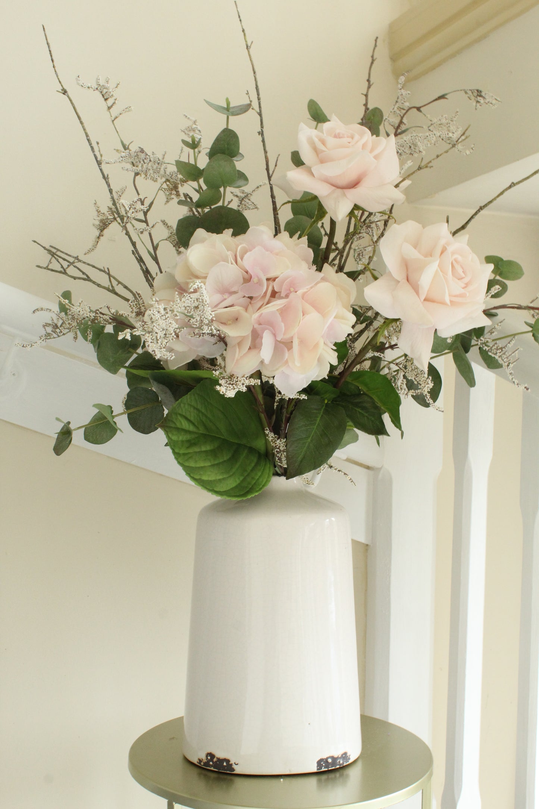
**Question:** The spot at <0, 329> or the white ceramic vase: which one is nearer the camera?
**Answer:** white ceramic vase

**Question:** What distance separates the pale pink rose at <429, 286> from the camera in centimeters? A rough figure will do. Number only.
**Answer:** 87

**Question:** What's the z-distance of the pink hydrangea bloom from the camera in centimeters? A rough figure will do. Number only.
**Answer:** 88

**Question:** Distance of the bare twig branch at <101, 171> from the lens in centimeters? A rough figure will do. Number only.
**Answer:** 99

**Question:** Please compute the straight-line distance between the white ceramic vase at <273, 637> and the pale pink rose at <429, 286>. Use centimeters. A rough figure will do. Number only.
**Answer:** 35

